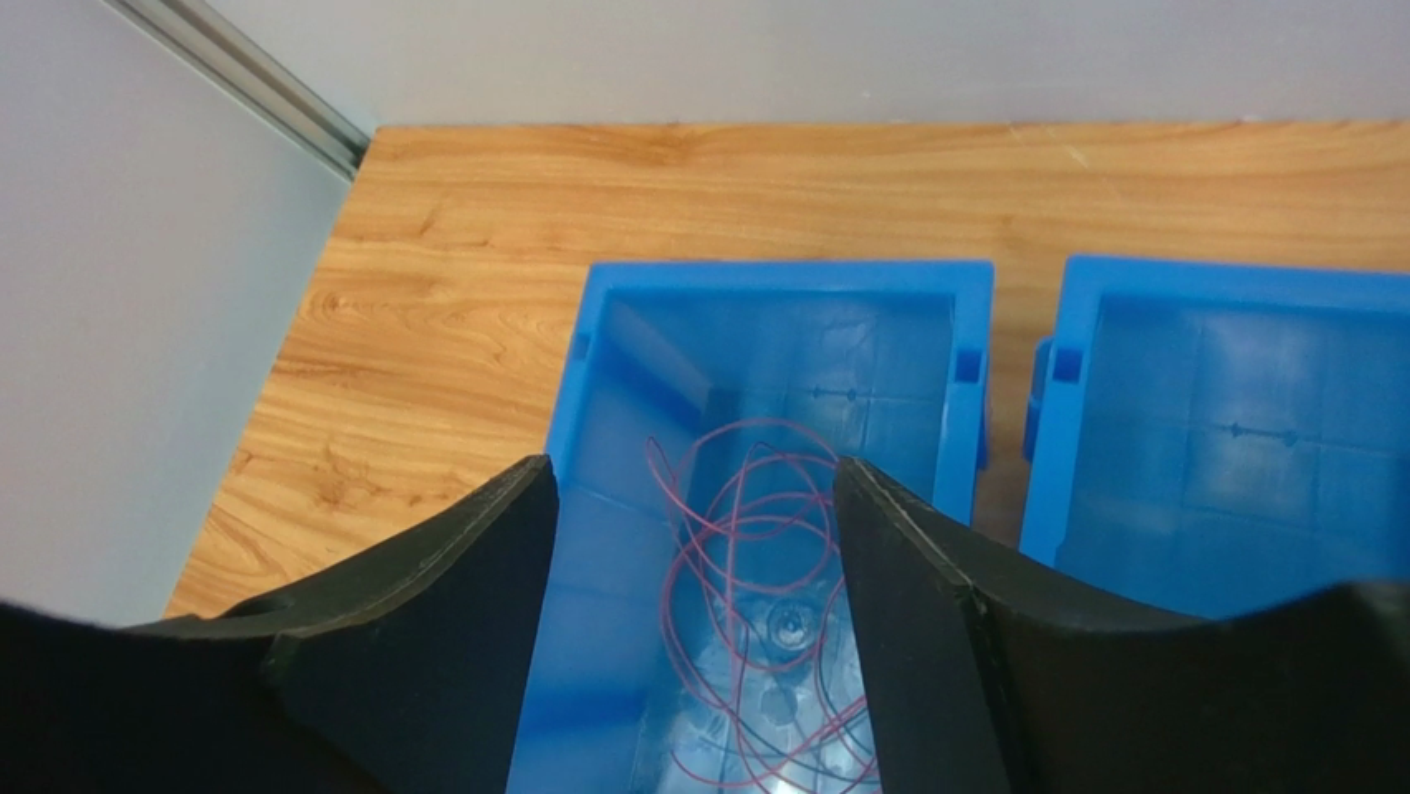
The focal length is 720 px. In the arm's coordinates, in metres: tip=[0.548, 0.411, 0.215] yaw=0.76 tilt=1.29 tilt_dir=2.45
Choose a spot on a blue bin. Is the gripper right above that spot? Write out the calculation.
Blue bin: at (778, 278)
Going straight down, the gripper lands at: (860, 585)
Gap right in the image ~ -0.002 m
Gap up in the image ~ 0.093 m
Image right, in the arm's axes = (cos(yaw), sin(yaw)) = (cos(0.76), sin(0.76)) = (0.725, 0.689)
Image up, in the arm's axes = (-sin(yaw), cos(yaw)) = (-0.689, 0.725)
Move = gap right * image right + gap up * image up = -0.002 * (0.725, 0.689) + 0.093 * (-0.689, 0.725) = (-0.066, 0.066) m
Goal = tip + move = (0.548, 0.411) + (-0.066, 0.066) = (0.482, 0.477) m
Distance to move = sqrt((-0.066)**2 + 0.066**2) = 0.093 m
Lined up (within 0.02 m)? 0.093 >= 0.02, so no
